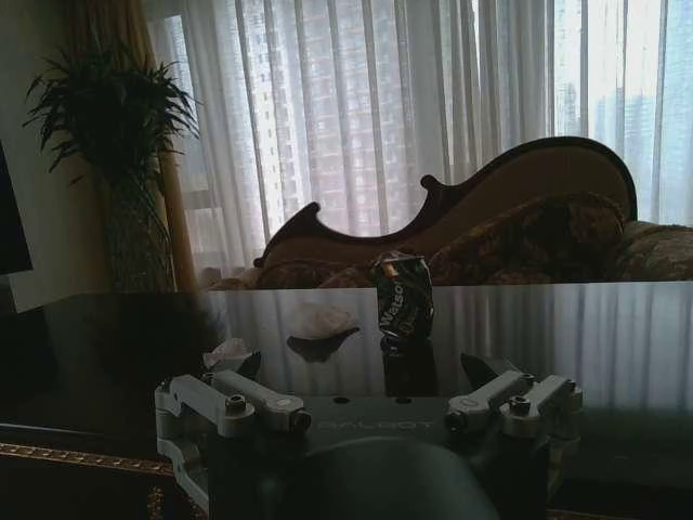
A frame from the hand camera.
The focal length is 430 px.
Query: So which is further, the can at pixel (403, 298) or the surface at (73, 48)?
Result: The surface at (73, 48)
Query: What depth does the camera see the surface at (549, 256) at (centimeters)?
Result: ~150.5 cm
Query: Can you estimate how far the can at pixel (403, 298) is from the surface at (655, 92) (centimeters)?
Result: ~236.6 cm
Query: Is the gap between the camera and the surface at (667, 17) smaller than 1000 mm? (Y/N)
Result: N
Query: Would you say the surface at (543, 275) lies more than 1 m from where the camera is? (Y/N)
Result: Y
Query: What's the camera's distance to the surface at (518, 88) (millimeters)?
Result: ~2243 mm
